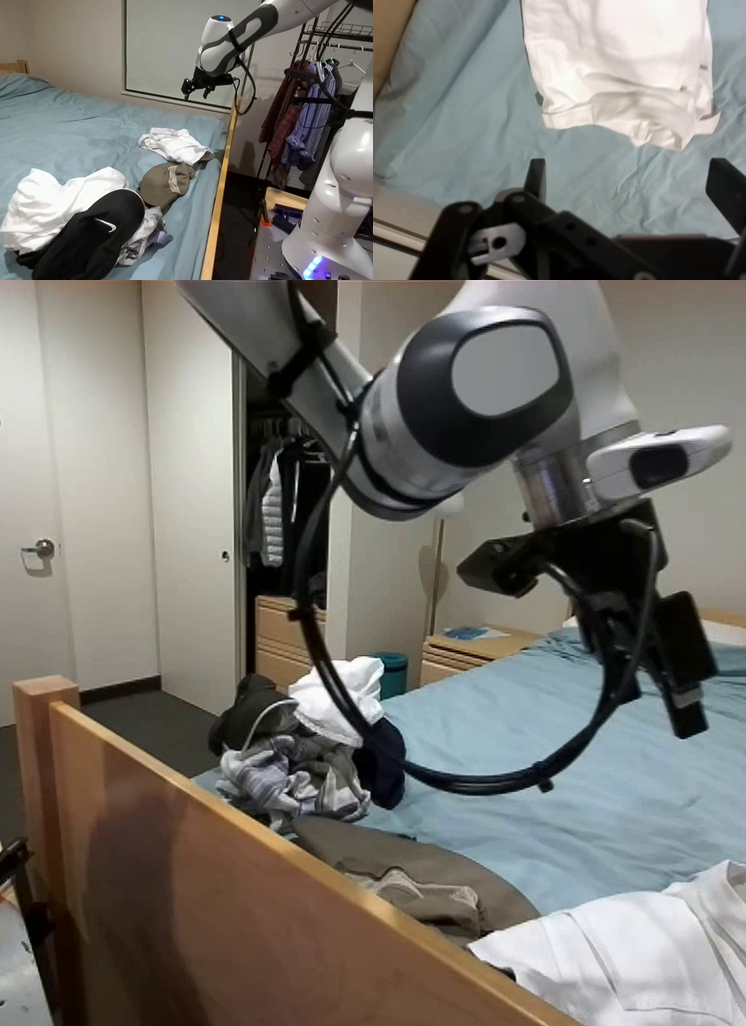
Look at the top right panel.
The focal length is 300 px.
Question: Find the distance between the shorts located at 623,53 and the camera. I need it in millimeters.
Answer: From the lens, the shorts located at 623,53 is about 368 millimeters away.

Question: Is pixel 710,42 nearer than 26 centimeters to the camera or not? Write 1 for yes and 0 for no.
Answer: 0

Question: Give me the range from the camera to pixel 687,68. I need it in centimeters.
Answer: Measured from the camera, pixel 687,68 is 38.3 centimeters away.

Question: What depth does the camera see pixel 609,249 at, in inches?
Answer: Seen from the camera, pixel 609,249 lies at a depth of 3.2 inches.

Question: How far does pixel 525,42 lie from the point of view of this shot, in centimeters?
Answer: The estimated depth of pixel 525,42 from the camera is 42.2 centimeters.

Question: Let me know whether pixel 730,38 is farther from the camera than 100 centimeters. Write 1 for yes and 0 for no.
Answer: 0

